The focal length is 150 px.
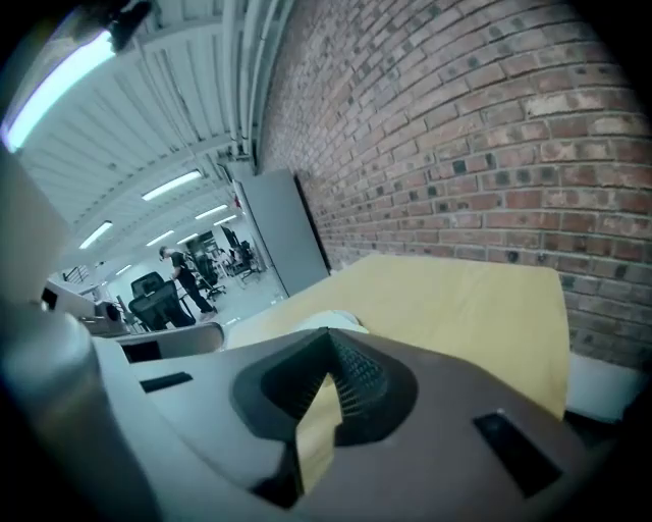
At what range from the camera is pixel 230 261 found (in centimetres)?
416.4

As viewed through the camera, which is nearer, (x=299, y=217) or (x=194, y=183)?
(x=299, y=217)

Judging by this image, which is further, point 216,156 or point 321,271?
point 216,156

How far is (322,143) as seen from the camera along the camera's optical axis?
3.025ft

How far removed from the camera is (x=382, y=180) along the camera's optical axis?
2.239 ft

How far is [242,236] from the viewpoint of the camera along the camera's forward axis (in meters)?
4.227

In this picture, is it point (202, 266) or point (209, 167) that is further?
point (202, 266)

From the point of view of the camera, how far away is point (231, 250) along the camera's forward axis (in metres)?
4.088

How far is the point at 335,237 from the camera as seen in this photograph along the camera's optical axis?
1.390 meters

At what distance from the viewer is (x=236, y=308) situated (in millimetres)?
2967

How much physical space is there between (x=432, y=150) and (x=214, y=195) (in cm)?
498.5

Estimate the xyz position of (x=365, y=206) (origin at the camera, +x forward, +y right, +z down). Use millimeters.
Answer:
(874, 227, -304)

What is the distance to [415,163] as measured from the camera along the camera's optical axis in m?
0.504

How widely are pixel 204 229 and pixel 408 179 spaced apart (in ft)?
16.841

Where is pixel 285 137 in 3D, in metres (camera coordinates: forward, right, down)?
(1.344, -0.428, -1.260)

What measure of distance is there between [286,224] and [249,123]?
177.0cm

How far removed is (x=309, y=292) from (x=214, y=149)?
3351 millimetres
